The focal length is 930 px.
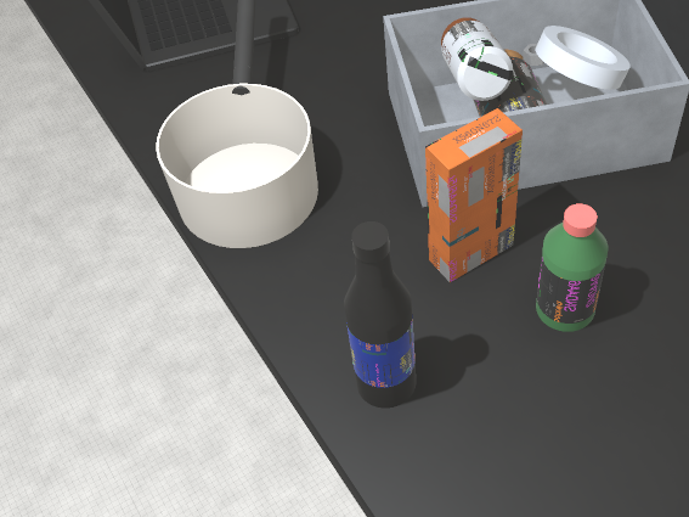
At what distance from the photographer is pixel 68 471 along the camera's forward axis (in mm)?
1608

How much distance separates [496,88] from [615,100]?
0.129 meters

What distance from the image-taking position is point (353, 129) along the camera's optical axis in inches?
45.62

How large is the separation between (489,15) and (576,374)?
45.7cm

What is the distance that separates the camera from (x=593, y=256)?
2.837ft

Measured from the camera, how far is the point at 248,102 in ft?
3.619

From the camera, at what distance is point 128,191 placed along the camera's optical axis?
2.000m

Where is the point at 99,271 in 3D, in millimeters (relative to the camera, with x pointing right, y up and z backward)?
(-484, -27, -1872)

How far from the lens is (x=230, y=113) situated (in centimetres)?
111.5

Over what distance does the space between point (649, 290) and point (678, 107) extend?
0.210 m

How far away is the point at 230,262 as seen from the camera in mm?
1046

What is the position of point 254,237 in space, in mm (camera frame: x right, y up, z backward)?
(-100, 23, -1044)

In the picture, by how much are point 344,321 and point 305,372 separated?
0.235ft

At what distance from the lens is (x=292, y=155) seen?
1.135 metres

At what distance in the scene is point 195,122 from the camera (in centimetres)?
109.9

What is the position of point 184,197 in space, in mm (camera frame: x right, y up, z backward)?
(-172, 65, -1016)

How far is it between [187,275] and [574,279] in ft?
3.614

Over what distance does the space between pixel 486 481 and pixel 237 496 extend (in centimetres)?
77.9
